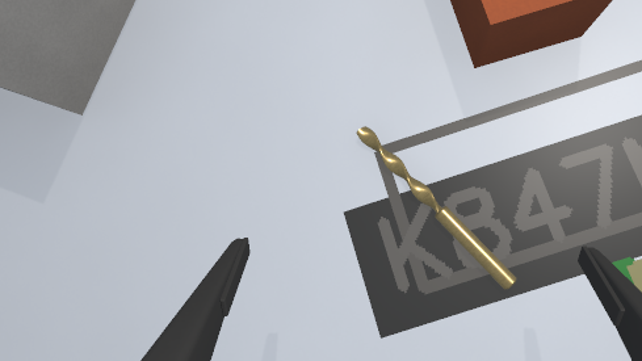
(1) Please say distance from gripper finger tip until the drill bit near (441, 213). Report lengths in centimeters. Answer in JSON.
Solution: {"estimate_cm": 3.8}
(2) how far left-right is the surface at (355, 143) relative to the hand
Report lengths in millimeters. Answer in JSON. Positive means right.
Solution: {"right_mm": -14}
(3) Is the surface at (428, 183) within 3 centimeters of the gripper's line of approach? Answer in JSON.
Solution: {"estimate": true}
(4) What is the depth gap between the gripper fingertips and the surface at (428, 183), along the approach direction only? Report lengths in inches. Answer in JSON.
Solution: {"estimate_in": 1.7}
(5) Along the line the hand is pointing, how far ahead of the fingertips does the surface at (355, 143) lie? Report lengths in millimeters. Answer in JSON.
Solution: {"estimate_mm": 52}
